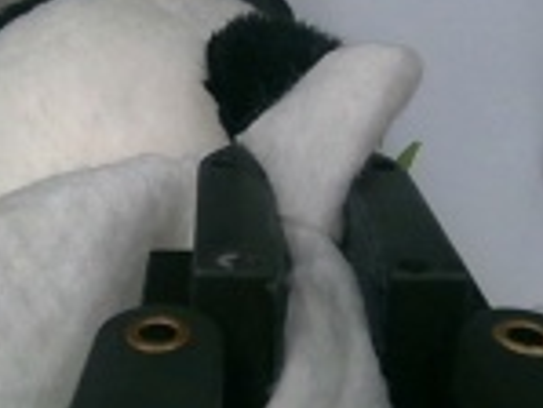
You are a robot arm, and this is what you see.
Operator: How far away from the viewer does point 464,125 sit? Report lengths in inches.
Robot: Depth: 14.1 inches.
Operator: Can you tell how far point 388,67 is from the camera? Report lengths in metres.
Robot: 0.125 metres, roughly.
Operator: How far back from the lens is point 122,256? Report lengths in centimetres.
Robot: Around 10.1 centimetres.
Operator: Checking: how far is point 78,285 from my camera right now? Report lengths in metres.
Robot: Point 78,285 sits about 0.095 metres away.
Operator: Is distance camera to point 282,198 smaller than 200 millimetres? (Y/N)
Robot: Y.
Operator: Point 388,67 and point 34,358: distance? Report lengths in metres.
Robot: roughly 0.069 metres
